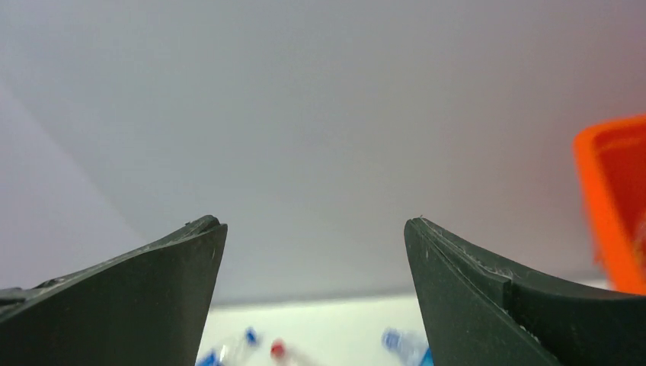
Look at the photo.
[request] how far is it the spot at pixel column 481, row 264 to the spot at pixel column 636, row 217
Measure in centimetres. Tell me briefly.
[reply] That's roughly 45.3cm.
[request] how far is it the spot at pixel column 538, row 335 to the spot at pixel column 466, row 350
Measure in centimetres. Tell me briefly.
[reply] That's roughly 3.4cm.
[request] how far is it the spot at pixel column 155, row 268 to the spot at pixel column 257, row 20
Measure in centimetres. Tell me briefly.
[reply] That's roughly 48.2cm.
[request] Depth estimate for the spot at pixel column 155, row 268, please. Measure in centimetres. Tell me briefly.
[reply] The depth is 8.9cm.
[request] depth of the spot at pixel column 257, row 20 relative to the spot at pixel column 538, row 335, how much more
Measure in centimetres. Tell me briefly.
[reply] Just about 42.9cm.
